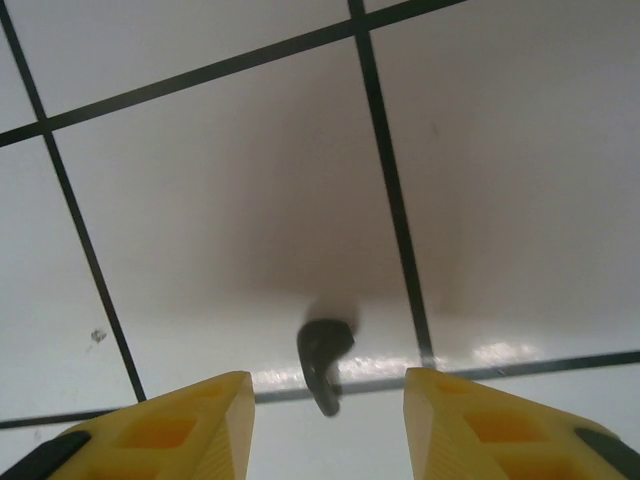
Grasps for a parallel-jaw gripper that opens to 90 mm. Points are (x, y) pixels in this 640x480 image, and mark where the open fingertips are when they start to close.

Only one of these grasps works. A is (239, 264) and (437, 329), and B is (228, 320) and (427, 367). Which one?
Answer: B

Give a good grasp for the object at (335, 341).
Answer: [[272, 331], [369, 374]]

